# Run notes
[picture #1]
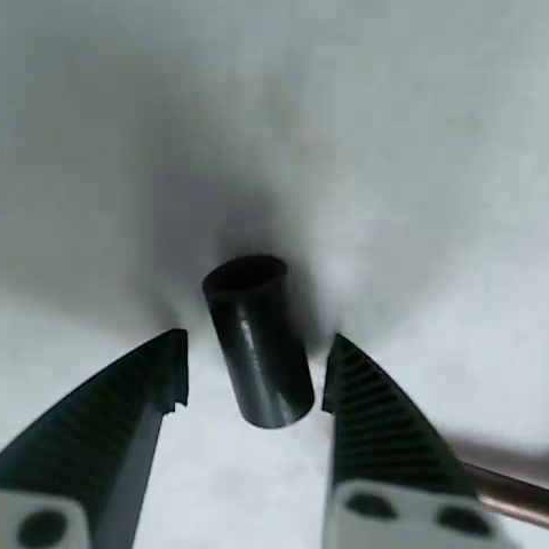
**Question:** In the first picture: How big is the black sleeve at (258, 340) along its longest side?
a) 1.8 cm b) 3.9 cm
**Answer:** b) 3.9 cm

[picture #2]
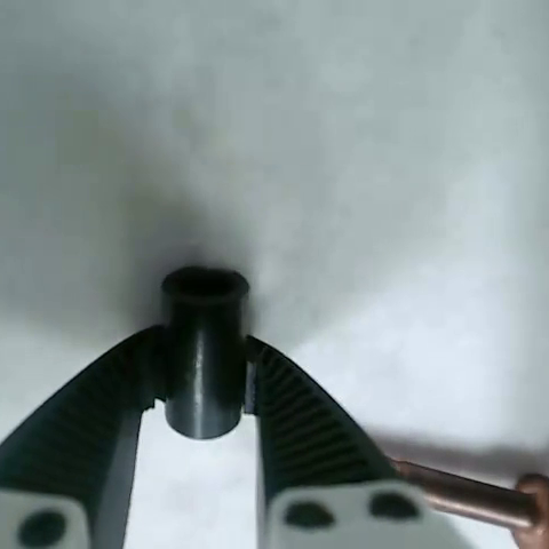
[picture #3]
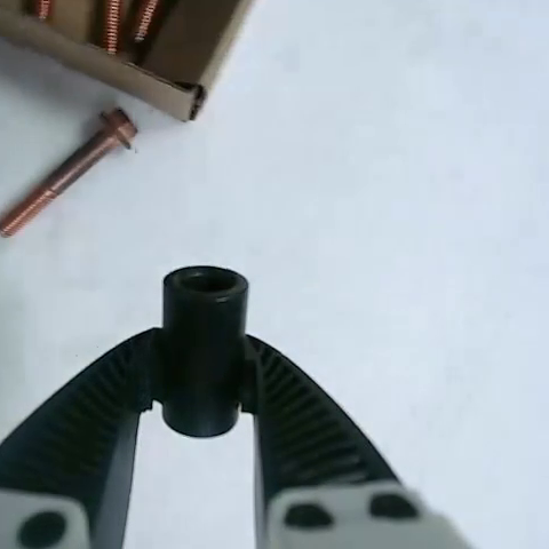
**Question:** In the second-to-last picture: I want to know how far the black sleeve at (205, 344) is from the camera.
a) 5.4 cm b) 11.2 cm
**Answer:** b) 11.2 cm

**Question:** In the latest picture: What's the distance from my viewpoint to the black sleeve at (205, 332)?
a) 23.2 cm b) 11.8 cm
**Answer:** b) 11.8 cm

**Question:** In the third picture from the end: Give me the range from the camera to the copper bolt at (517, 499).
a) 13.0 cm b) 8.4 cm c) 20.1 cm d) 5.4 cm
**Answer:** a) 13.0 cm

